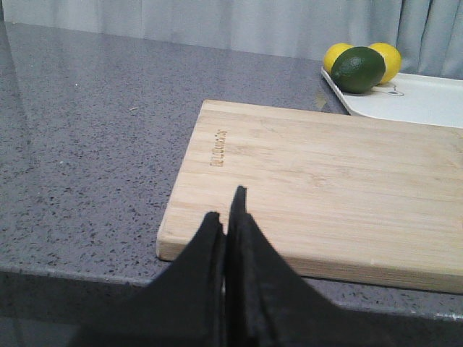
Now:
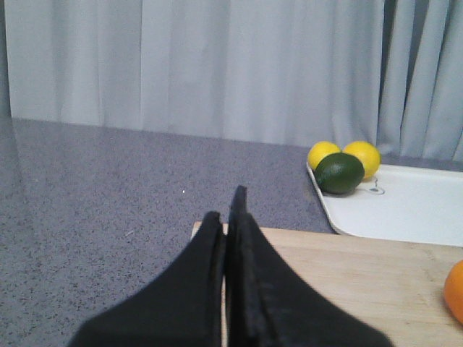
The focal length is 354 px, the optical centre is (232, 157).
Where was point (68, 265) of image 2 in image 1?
[68, 127]
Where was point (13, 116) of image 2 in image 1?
[6, 20]
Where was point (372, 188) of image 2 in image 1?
[391, 91]
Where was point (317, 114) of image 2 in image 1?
[333, 22]
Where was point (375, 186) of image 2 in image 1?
[393, 90]
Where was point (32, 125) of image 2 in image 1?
[26, 29]
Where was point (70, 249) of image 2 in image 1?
[70, 116]
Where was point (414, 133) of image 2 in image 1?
[435, 45]
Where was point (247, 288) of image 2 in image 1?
on the gripper
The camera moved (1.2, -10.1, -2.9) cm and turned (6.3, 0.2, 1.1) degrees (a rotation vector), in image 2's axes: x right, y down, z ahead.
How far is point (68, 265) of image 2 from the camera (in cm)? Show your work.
In image 1: (68, 127)
Lens distortion: small
Corrected for the turn = (68, 127) rotated by (-6.3, -0.2, -1.1) degrees = (67, 169)
Shift in y = 169 − 265 = -96 px
Pixels from centre = 169 − 157 = 12 px
Depth = (focal length × move down − pixels from centre × move ahead) ÷ shift = (354 × (-10.1) − 12 × (-2.9)) ÷ (-96) = (-3575.4 − (-34.8)) ÷ (-96) = -3540.6 ÷ (-96) = 36.9 cm
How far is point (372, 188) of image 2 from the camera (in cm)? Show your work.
In image 1: (391, 91)
Lens distortion: small
Corrected for the turn = (391, 91) rotated by (-6.3, -0.2, -1.1) degrees = (386, 128)
Shift in y = 128 − 188 = -60 px
Pixels from centre = 128 − 157 = -29 px
Depth = (focal length × move down − pixels from centre × move ahead) ÷ shift = (354 × (-10.1) − (-29) × (-2.9)) ÷ (-60) = (-3575.4 − 84.1) ÷ (-60) = -3659.5 ÷ (-60) = 61.0 cm
